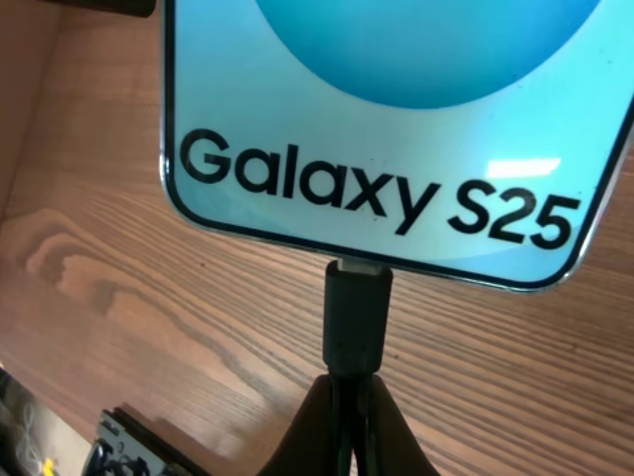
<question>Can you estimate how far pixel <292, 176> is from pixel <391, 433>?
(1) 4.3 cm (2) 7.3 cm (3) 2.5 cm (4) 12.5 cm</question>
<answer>(1)</answer>
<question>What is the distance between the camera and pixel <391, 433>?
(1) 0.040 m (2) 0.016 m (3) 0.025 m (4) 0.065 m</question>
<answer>(4)</answer>
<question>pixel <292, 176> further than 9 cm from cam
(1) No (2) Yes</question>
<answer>(1)</answer>
